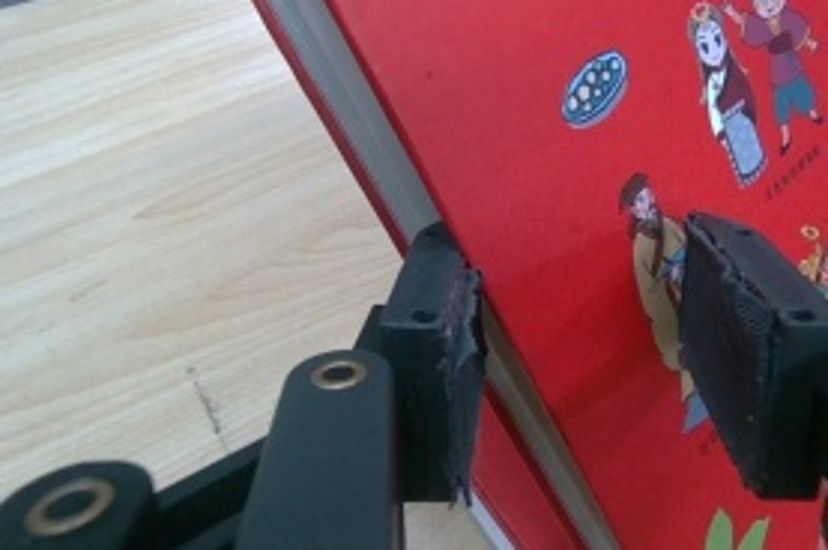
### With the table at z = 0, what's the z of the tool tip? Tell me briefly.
I'd estimate 13.8 cm.

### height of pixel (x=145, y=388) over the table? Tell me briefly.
Its height is 0.0 cm.

